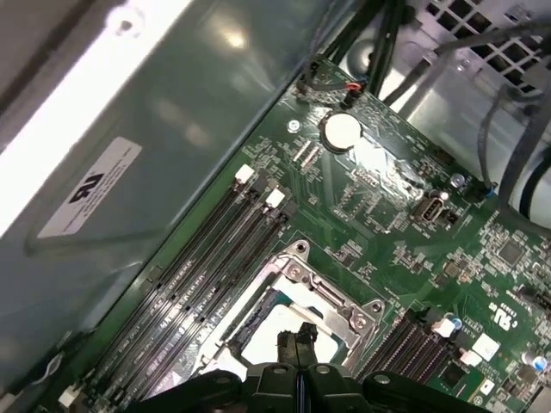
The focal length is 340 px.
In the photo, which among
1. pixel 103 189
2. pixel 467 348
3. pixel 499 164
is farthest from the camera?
pixel 499 164

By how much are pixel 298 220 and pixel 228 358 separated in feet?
0.28

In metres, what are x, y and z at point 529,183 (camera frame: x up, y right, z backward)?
(0.017, 0.156, -0.206)

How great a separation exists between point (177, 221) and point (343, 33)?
0.508 feet

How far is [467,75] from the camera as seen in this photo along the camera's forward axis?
214 mm

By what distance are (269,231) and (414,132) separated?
4.08 inches

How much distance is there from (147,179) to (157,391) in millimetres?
143

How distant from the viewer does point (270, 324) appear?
0.615 feet

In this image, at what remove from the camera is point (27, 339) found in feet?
0.41

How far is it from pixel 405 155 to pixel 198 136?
0.418 ft

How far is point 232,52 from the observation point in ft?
0.33

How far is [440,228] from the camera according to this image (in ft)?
0.65

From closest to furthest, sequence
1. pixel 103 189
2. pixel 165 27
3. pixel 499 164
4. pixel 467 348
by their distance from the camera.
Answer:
pixel 165 27 → pixel 103 189 → pixel 467 348 → pixel 499 164

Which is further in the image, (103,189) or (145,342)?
(145,342)

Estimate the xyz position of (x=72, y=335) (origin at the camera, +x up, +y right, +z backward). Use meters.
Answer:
(-0.067, -0.109, -0.182)

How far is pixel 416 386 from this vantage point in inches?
4.02

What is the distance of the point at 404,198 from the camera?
199 mm

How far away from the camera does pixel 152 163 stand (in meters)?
0.11

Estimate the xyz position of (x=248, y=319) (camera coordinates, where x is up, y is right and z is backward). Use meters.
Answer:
(-0.061, -0.015, -0.193)

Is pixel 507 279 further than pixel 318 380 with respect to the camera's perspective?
Yes

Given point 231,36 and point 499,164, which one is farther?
point 499,164

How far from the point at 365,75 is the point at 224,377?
0.617ft

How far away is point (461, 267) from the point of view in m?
0.20
